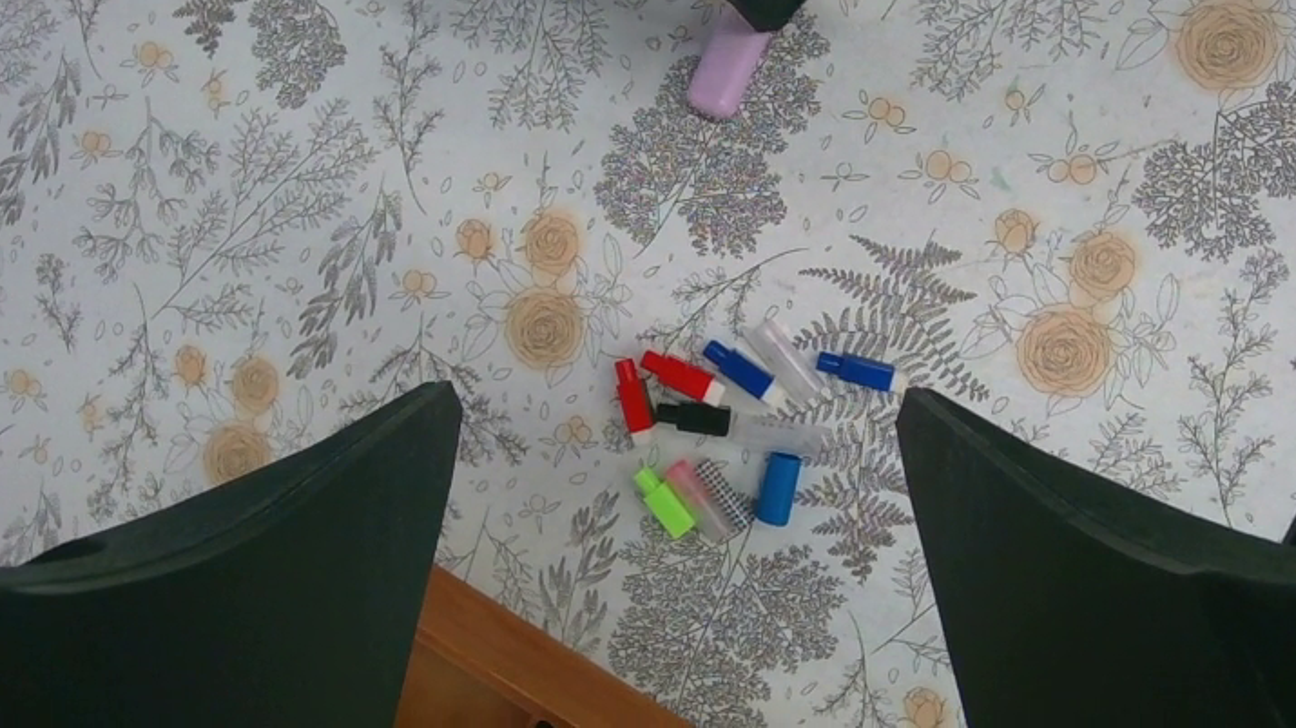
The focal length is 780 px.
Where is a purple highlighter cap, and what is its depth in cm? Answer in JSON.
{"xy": [735, 49], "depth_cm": 34.4}
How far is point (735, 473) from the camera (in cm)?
36.3
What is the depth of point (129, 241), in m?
0.41
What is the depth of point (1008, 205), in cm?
34.3
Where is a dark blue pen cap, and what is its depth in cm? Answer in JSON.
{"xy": [776, 493], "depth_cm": 34.7}
